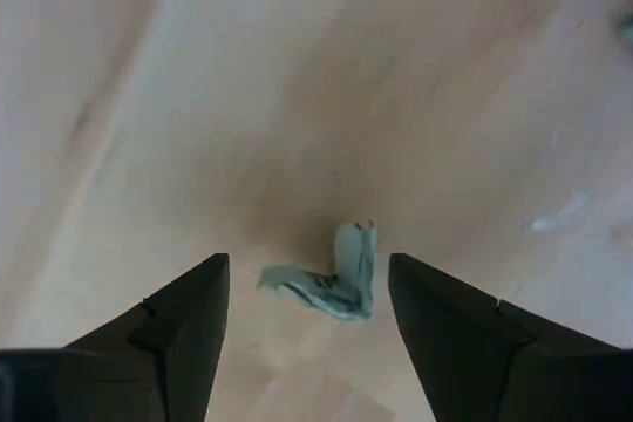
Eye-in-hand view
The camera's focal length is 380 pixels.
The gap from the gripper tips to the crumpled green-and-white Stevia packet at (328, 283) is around 0.4 centimeters.
